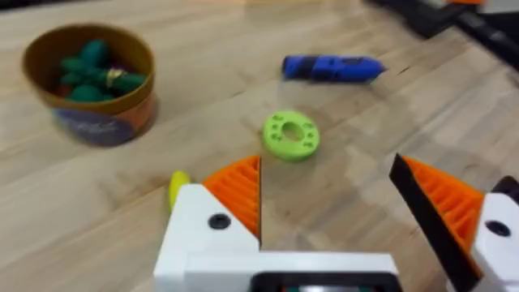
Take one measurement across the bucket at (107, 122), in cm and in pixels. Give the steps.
Real size ≈ 15.1 cm
Opposite edges: (88, 23), (88, 142)
Apparent size = 142 - 23 = 119 px
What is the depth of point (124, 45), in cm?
39.6
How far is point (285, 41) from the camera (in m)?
0.61
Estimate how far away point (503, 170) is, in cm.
55.2
